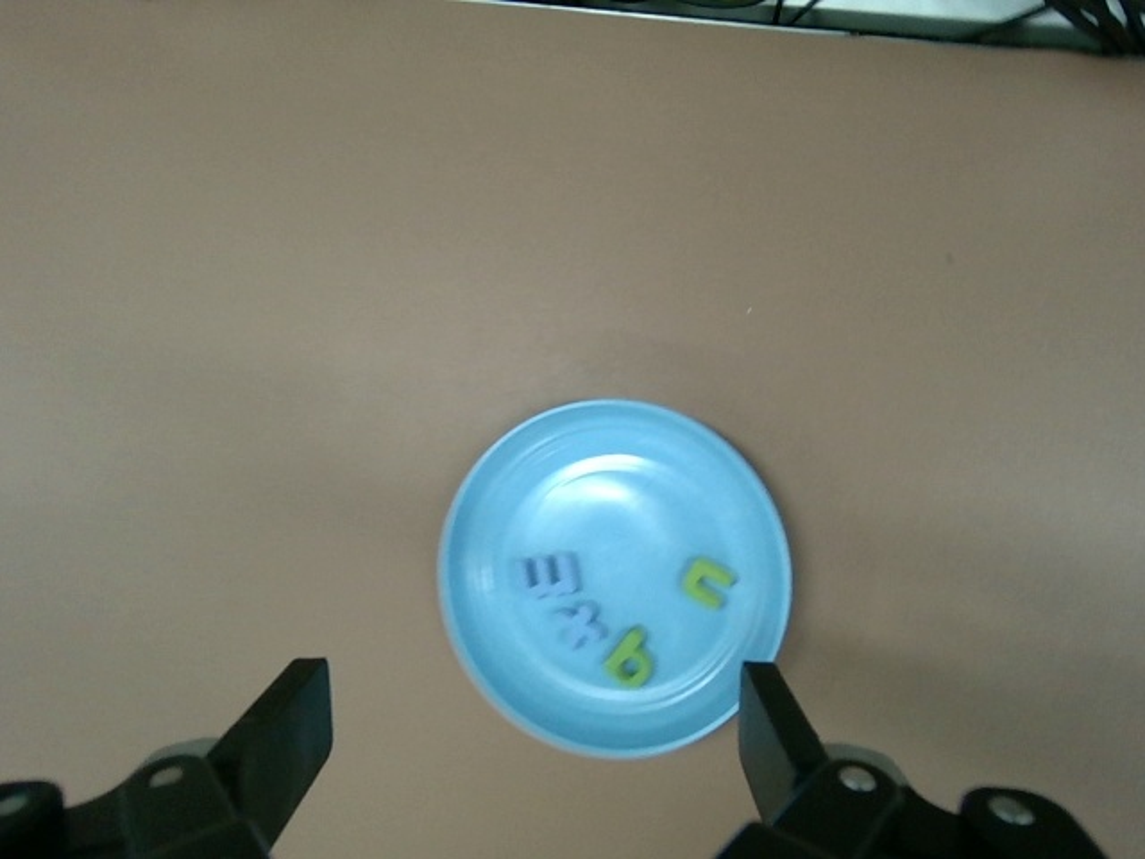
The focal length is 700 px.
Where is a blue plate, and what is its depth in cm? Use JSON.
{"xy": [614, 571], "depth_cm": 40.8}
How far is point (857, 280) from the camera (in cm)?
38.9
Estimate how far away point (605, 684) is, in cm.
40.5
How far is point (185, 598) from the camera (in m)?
0.480
